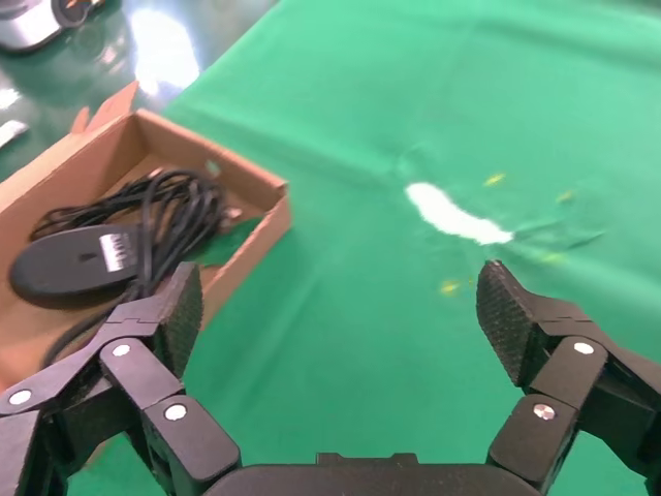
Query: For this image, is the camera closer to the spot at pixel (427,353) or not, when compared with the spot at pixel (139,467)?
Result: no
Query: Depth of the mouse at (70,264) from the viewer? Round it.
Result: 33 centimeters
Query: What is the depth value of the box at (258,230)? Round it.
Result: 34 centimeters
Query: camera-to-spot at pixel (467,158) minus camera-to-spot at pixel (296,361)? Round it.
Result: 11 centimeters
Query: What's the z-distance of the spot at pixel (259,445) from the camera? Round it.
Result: 30 centimeters
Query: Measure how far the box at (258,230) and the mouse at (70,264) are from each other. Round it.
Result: 14 centimeters
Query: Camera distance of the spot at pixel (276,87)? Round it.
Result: 49 centimeters
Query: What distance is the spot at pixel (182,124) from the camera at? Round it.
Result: 46 centimeters
